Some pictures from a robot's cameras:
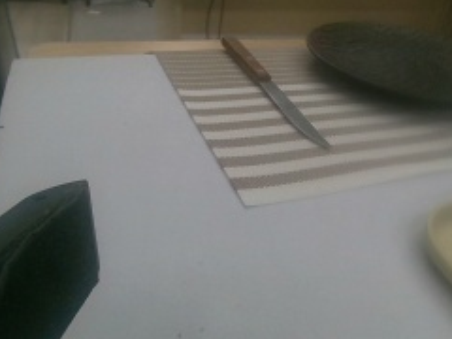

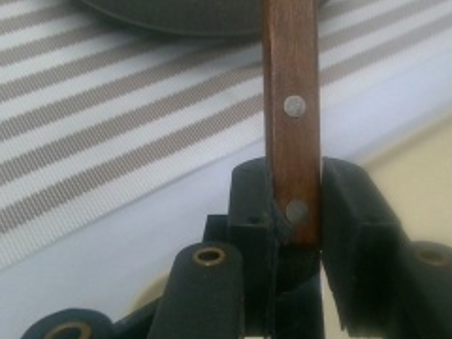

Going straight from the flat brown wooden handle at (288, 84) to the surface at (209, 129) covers 0.13 meters.
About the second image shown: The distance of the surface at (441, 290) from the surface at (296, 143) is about 0.05 meters.
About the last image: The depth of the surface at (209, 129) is 0.22 meters.
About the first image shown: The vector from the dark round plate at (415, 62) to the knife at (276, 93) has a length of 0.17 meters.
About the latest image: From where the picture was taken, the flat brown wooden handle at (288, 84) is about 0.10 meters away.
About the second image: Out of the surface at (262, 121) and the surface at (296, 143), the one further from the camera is the surface at (262, 121).
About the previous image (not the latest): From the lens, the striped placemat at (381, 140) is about 0.29 meters away.
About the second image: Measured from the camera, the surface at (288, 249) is 0.09 meters away.
